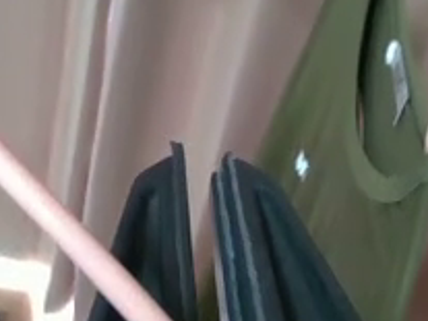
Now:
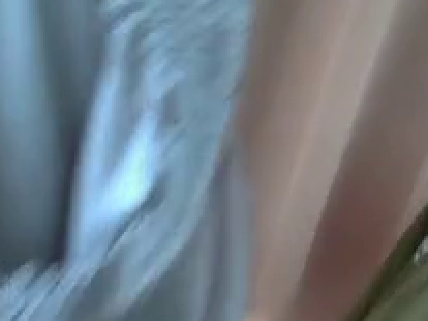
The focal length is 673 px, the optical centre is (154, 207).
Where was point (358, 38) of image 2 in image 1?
[221, 62]
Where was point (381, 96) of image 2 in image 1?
[244, 115]
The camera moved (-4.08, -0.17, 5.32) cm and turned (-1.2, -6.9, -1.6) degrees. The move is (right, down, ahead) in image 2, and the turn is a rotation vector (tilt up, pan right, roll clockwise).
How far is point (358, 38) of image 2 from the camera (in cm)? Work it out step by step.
In image 1: (221, 62)
Lens distortion: small
Without the rotation = (221, 62) rotated by (1.2, 6.9, 1.6) degrees = (309, 47)
Disparity in x = 309 - 358 = -49 px
Pixels from centre = 309 - 154 = 155 px
Depth = (focal length * move right - pixels from centre * move ahead) / disparity = (673 * (-4.08) - 155 * 5.32) / (-49) = (-2745.84 - 824.6) / (-49) = -3570.44 / (-49) = 72.9 cm
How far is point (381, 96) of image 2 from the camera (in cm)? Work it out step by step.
In image 1: (244, 115)
Lens distortion: small
Without the rotation = (244, 115) rotated by (1.2, 6.9, 1.6) degrees = (332, 102)
Disparity in x = 332 - 381 = -49 px
Pixels from centre = 332 - 154 = 178 px
Depth = (focal length * move right - pixels from centre * move ahead) / disparity = (673 * (-4.08) - 178 * 5.32) / (-49) = (-2745.84 - 946.96) / (-49) = -3692.8 / (-49) = 75.4 cm
